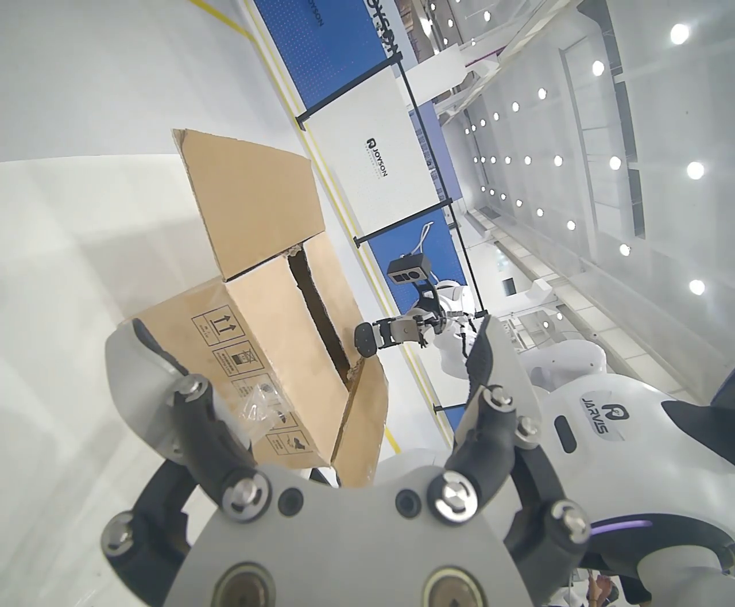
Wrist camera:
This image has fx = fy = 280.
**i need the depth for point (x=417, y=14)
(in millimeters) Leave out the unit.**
4195

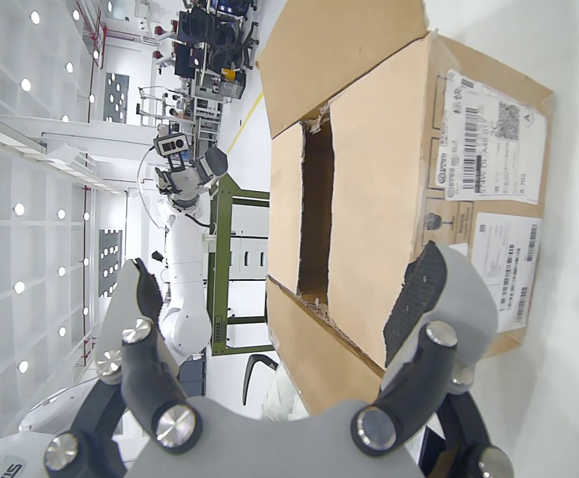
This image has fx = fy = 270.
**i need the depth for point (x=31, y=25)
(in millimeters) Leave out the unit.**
4143

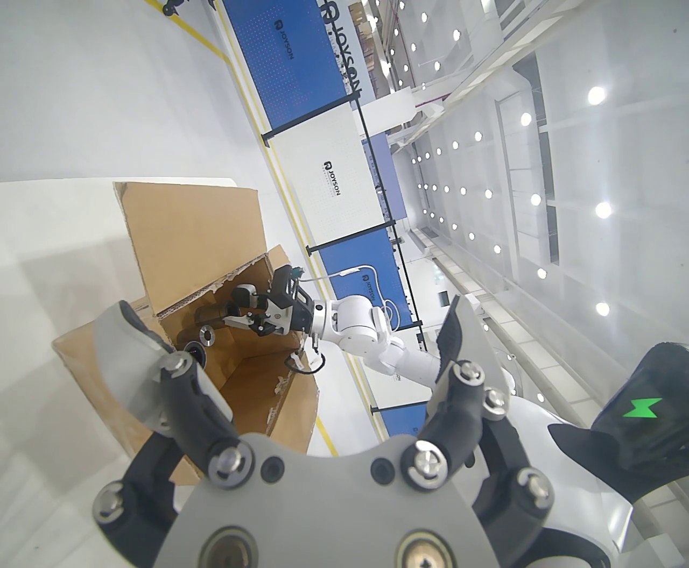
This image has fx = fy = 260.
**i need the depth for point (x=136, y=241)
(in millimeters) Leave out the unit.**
216

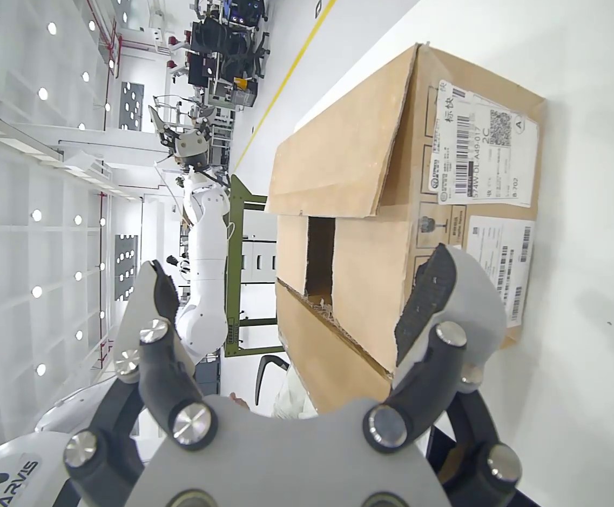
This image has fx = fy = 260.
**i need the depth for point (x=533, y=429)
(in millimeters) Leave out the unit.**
230

